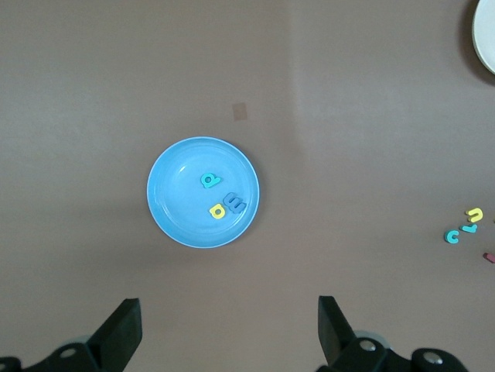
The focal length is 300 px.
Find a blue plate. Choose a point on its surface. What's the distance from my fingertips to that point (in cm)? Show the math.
Where the fingertips would meet: at (231, 302), depth ~ 16.4 cm
Blue plate: at (203, 185), depth ~ 54.7 cm
Ahead = object depth - fingertip depth = 54.7 - 16.4 = 38.3 cm
Right of the fingertips ~ -7.4 cm
Down from the fingertips ~ -6.9 cm
Distance = sqrt(ahead**2 + right**2 + down**2) = sqrt(38.3**2 + (-7.4)**2 + (-6.9)**2) = 39.6 cm
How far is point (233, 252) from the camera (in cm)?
56.8
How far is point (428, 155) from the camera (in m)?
0.545
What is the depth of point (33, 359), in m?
0.596
